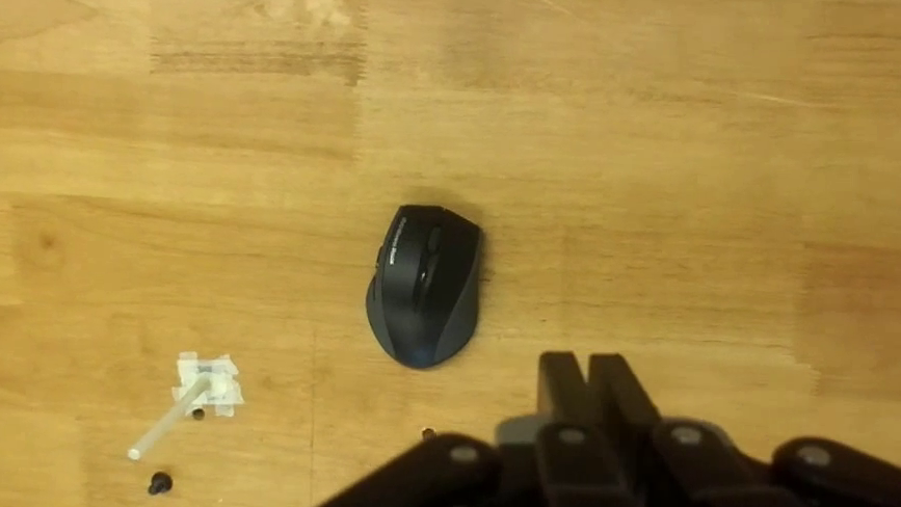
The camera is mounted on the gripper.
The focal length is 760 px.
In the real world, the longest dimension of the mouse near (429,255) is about 4 inches.
